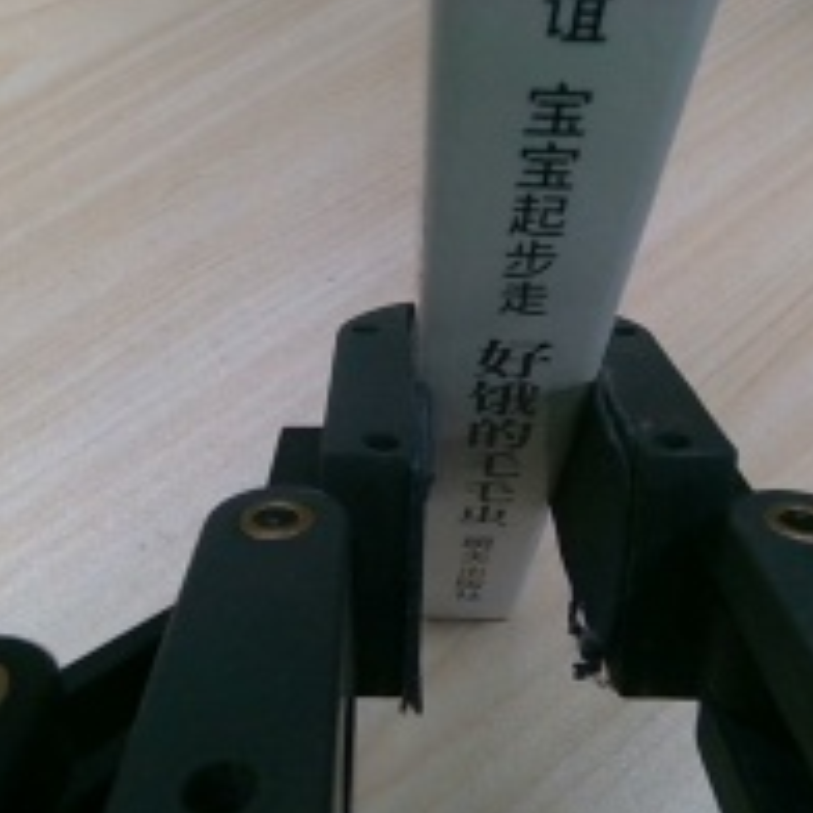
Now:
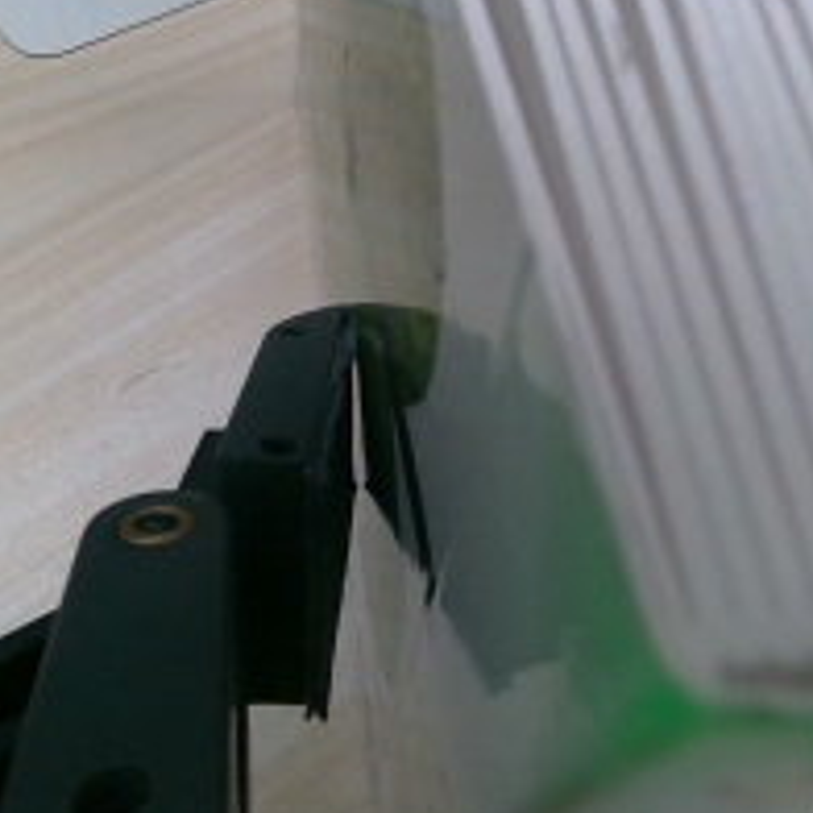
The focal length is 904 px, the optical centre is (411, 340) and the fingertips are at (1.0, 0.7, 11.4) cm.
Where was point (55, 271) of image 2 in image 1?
[99, 100]
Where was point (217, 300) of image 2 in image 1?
[250, 118]
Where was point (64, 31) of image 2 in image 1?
out of view
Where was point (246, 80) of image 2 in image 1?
out of view
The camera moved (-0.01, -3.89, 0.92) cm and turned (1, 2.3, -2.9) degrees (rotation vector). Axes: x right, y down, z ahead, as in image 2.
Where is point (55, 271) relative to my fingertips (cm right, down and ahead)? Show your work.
In image 1: (99, 100)
Lens distortion: small
With the camera's turn undone = (99, 100) rotated by (-1, -2.3, 2.9) degrees = (72, 97)
Disparity in y = 97 - 271 = -174 px
Pixels from centre = 97 - 340 = -243 px
Depth = (focal length * move down - pixels from centre * move ahead) / disparity = (904 * (-3.89) - (-243) * 0.92) / (-174) = (-3516.56 - (-223.56)) / (-174) = -3293 / (-174) = 18.9 cm
Right of the camera = (x - centre x) * depth / focal length = (55 - 411) * 18.9 / 904 = -7.4 cm
Down from the camera = (y - centre y) * depth / focal length = (271 - 340) * 18.9 / 904 = -1.4 cm
From the fingertips = (right, down, depth) - fingertips = (-7.4, -1.4, 18.9) - (1.0, 0.7, 11.4) = (-8.4, -2.1, 7.5) cm
Between the fingers? no
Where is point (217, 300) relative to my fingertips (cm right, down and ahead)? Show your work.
In image 1: (250, 118)
Lens distortion: small
With the camera's turn undone = (250, 118) rotated by (-1, -2.3, 2.9) degrees = (224, 124)
Disparity in y = 124 - 300 = -176 px
Pixels from centre = 124 - 340 = -216 px
Depth = (focal length * move down - pixels from centre * move ahead) / disparity = (904 * (-3.89) - (-216) * 0.92) / (-176) = (-3516.56 - (-198.72)) / (-176) = -3317.84 / (-176) = 18.9 cm
Right of the camera = (x - centre x) * depth / focal length = (217 - 411) * 18.9 / 904 = -4.1 cm
Down from the camera = (y - centre y) * depth / focal length = (300 - 340) * 18.9 / 904 = -0.8 cm
From the fingertips = (right, down, depth) - fingertips = (-4.1, -0.8, 18.9) - (1.0, 0.7, 11.4) = (-5.1, -1.5, 7.5) cm
Between the fingers? no
